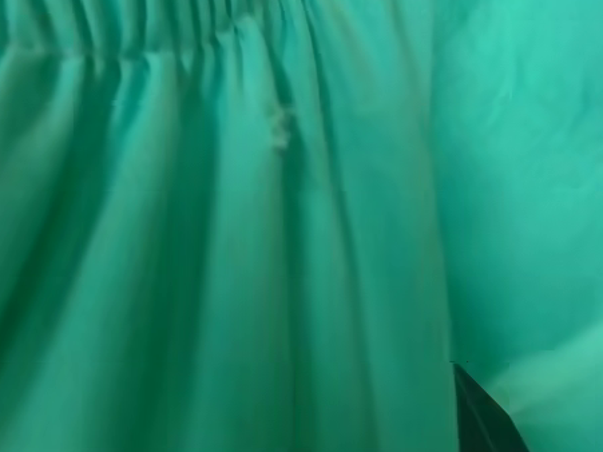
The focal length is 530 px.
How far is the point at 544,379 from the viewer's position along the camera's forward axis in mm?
95

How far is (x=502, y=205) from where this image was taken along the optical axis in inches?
3.92

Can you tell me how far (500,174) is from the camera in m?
0.101

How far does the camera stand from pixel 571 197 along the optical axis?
99 mm

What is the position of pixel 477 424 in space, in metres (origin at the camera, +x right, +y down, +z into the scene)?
(0.022, 0.025, 0.067)

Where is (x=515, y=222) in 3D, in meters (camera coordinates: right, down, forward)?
(0.038, 0.000, 0.099)

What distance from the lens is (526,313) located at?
0.096m

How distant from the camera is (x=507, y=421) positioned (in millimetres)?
69

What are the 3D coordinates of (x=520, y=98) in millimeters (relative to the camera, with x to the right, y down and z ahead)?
(40, -24, 103)

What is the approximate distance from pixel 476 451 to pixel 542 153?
5.9 centimetres

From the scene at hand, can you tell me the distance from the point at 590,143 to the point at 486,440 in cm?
6.1

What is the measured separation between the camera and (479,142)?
102 millimetres

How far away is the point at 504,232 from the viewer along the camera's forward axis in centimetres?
9.8

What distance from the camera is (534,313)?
0.096 m
